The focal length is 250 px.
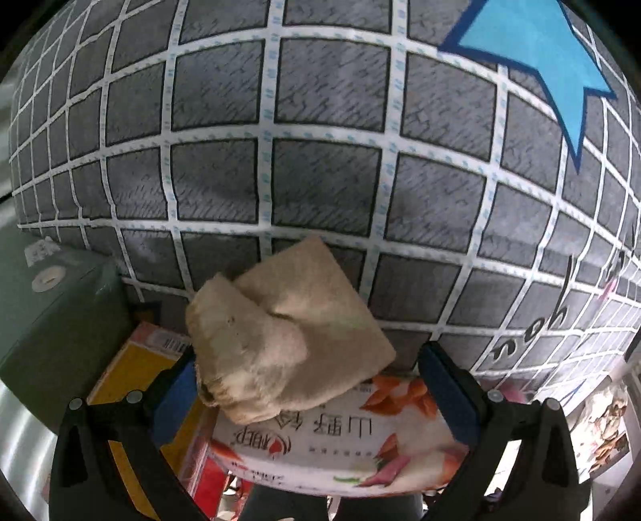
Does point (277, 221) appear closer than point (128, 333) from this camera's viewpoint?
Yes

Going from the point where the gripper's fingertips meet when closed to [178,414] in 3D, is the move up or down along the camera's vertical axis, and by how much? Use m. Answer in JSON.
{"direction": "down", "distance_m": 0.023}

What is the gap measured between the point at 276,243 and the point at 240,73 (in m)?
0.123

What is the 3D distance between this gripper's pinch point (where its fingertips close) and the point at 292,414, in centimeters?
10.1

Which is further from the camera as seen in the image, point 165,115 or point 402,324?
point 402,324

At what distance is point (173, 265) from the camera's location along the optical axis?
0.644ft

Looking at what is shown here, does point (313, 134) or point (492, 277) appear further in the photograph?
point (492, 277)

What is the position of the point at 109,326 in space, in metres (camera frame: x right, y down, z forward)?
(-0.228, 0.060, 0.197)

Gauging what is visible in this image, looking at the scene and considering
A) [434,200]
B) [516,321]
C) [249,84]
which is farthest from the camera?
[516,321]

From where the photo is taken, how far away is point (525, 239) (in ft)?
0.478

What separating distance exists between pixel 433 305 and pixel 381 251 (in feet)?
0.231

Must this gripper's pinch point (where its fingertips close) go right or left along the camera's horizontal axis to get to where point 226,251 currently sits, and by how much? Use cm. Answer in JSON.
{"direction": "left", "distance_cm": 6.8}

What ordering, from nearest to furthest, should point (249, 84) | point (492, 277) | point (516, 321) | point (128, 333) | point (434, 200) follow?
point (249, 84) → point (434, 200) → point (492, 277) → point (516, 321) → point (128, 333)

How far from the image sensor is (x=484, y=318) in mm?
191

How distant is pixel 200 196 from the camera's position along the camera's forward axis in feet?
0.525

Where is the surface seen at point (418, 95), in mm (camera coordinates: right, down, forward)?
(63, -107, 111)

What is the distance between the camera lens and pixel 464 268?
6.61 inches

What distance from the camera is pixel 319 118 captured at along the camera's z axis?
12.7 cm

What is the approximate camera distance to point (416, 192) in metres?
0.144

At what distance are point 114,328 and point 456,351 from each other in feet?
1.232

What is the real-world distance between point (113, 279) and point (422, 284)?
0.306 m

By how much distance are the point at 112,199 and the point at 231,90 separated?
15.1 cm

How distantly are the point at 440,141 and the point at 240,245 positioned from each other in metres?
0.159

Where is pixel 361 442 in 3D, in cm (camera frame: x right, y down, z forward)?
(3.9, 14.1, 16.6)

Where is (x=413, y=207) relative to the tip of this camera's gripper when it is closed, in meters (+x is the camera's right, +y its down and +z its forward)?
(0.065, -0.078, 0.019)

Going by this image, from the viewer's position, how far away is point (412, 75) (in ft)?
0.342

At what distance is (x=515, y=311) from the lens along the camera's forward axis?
7.22 inches
